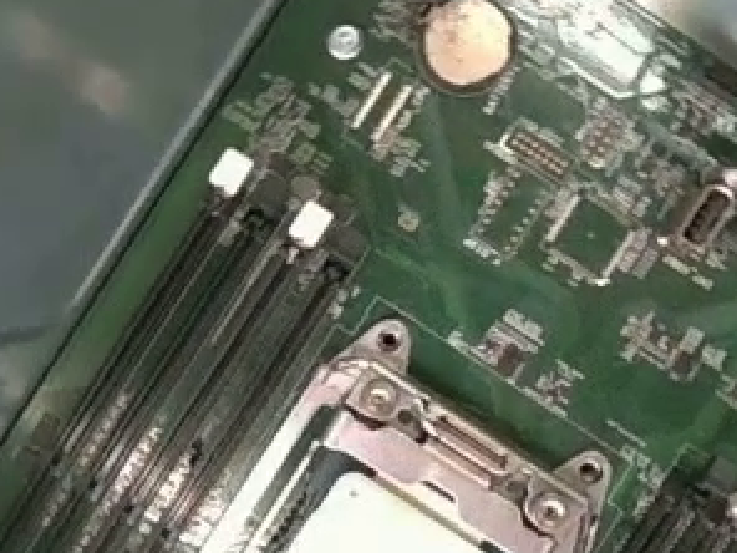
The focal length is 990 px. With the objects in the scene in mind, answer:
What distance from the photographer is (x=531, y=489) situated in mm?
225

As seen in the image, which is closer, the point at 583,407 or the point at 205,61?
the point at 205,61

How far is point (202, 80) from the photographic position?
215mm

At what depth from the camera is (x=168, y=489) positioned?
0.23 m

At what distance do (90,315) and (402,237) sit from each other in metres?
0.07

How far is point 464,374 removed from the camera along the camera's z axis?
0.756 ft

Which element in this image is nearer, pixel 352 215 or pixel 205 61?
pixel 205 61

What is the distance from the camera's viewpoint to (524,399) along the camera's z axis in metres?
0.23

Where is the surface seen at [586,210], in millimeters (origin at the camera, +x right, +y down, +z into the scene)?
(50, -15, 231)

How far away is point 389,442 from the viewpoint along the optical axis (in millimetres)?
223

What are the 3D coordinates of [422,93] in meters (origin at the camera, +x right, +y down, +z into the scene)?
(0.012, -0.042, 0.230)

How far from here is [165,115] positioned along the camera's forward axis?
0.669 feet

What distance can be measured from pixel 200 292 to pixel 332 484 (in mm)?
53

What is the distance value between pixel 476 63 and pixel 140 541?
0.14m

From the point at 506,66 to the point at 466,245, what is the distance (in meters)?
0.04

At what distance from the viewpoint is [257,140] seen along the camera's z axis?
0.752 ft

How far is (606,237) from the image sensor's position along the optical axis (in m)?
0.23

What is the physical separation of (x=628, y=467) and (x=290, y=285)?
0.09 metres

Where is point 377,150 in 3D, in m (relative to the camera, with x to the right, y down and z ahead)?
(0.002, -0.029, 0.230)

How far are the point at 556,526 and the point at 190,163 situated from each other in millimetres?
118

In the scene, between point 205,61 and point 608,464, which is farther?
point 608,464
